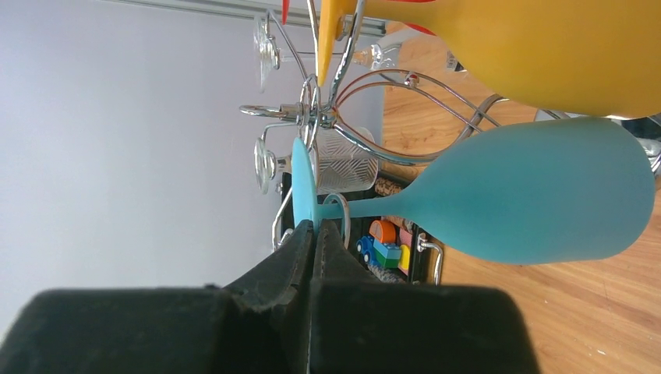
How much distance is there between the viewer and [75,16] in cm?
65.2

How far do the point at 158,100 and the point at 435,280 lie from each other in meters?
0.676

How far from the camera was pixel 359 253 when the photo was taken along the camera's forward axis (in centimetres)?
76.2

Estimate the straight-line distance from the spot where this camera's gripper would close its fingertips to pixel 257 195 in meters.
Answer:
0.690

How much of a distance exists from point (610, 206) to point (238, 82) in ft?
2.426

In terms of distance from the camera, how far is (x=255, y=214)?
82.4 cm

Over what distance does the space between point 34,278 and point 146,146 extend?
0.361 metres

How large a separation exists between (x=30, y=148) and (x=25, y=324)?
851 mm

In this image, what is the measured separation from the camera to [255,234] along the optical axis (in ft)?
2.730

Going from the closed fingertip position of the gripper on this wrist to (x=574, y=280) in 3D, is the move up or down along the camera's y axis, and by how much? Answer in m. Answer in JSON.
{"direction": "down", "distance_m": 0.091}

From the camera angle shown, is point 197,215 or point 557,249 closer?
point 557,249

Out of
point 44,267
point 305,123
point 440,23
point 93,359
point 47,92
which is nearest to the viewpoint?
point 93,359

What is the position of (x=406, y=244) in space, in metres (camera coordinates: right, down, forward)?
(0.159, 0.118, 0.669)

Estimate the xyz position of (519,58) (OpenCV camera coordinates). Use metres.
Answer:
(0.089, -0.059, 0.153)

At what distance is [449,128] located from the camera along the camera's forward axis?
1.909 ft

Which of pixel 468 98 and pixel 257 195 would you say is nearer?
pixel 468 98

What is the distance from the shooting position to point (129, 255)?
0.749 meters

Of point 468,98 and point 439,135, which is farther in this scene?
point 439,135

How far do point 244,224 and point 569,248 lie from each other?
735 mm

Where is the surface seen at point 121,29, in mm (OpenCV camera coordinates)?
(-421, -318, 679)

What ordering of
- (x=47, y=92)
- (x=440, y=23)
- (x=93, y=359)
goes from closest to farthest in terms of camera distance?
(x=93, y=359) < (x=440, y=23) < (x=47, y=92)

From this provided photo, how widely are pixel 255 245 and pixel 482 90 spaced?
60.8 centimetres

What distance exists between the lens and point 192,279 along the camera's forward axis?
0.800 m

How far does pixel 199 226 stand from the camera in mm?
787

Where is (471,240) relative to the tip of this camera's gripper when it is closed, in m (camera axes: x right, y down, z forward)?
(0.077, 0.009, 0.014)

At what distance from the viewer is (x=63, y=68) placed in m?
0.659

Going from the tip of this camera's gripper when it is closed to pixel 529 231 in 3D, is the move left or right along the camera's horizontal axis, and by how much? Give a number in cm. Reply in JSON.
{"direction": "right", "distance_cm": 10.0}
